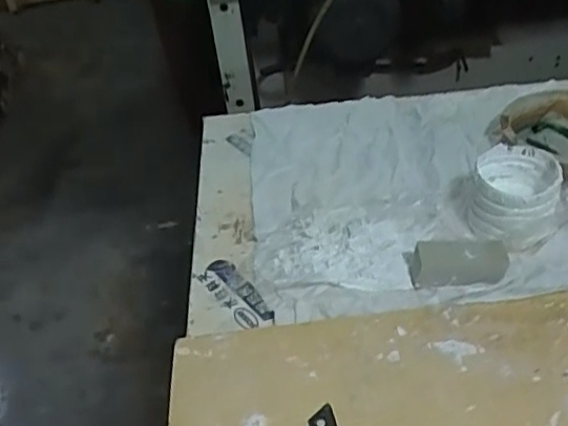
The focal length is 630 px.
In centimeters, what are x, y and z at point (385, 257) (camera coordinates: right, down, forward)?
(8.4, 3.7, 51.1)

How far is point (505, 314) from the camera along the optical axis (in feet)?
1.453

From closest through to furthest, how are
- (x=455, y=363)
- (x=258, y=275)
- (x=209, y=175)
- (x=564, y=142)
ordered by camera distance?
(x=455, y=363)
(x=258, y=275)
(x=564, y=142)
(x=209, y=175)

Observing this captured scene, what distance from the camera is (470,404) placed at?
39.6cm

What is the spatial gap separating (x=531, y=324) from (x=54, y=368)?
150.3 cm

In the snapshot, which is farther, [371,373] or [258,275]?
[258,275]

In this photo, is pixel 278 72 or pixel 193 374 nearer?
pixel 193 374

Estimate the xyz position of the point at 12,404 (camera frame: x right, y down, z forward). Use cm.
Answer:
(-66.3, 46.8, 158.7)

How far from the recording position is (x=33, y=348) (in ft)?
5.683

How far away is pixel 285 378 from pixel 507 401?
0.478 ft

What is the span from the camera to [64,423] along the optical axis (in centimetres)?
153.8

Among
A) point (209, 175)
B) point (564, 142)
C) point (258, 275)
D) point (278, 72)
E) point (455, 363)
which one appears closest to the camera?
point (455, 363)

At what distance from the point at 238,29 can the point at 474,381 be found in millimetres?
807

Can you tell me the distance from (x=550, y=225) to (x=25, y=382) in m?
1.493

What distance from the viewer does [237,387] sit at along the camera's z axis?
1.403ft

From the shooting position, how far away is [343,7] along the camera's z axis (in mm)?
973

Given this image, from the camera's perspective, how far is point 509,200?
0.474m

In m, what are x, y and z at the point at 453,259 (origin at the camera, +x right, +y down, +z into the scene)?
(0.129, 0.036, 0.471)

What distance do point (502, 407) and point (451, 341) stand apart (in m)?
0.057

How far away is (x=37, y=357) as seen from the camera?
67.75 inches

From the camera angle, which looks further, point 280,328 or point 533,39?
point 533,39

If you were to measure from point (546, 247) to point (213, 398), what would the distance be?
0.953 feet

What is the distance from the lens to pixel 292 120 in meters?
0.687
